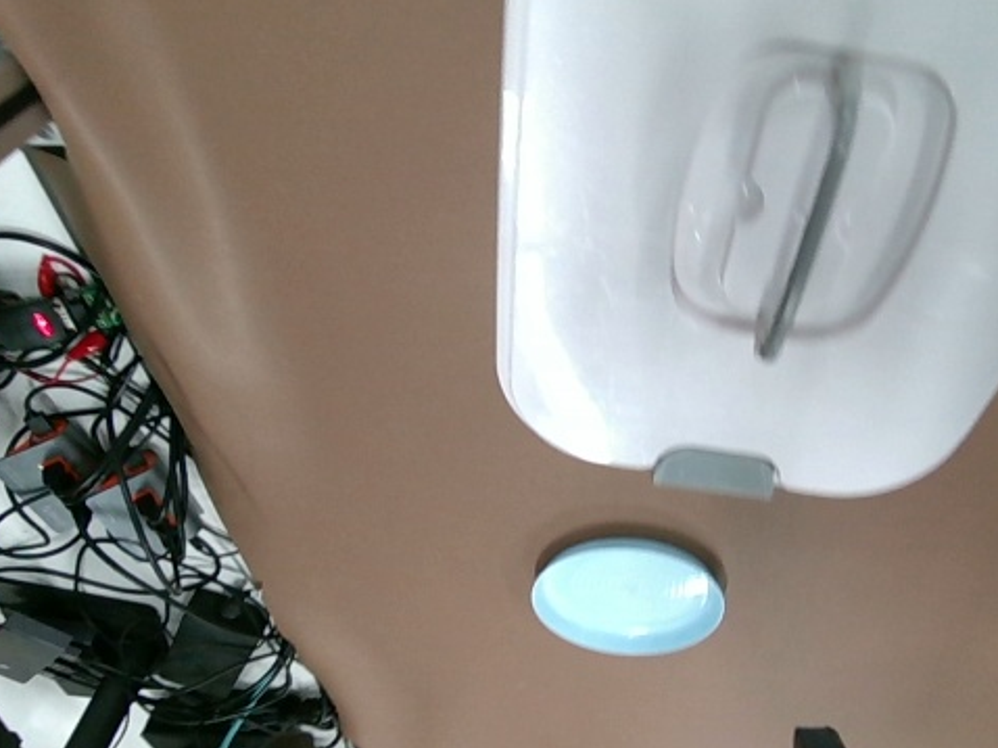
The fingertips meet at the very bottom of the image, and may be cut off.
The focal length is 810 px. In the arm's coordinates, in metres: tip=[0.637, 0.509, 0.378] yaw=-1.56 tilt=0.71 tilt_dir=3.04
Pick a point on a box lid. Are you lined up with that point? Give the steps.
Box lid: at (625, 197)
Where the gripper would land if lowered vertically: (632, 182)
Gap right in the image ~ -0.003 m
Gap up in the image ~ -0.007 m
Image right, in the arm's axes = (cos(yaw), sin(yaw)) = (cos(-1.56), sin(-1.56)) = (0.011, -1.000)
Image up, in the arm's axes = (-sin(yaw), cos(yaw)) = (1.000, 0.011)
Move = gap right * image right + gap up * image up = -0.003 * (0.011, -1.000) + (-0.007) * (1.000, 0.011) = (-0.007, 0.003) m
Target = tip + move = (0.637, 0.509) + (-0.007, 0.003) = (0.630, 0.512) m
Distance to move = sqrt((-0.007)**2 + 0.003**2) = 0.008 m
Lined up (within 0.02 m)? 0.008 < 0.02, so yes
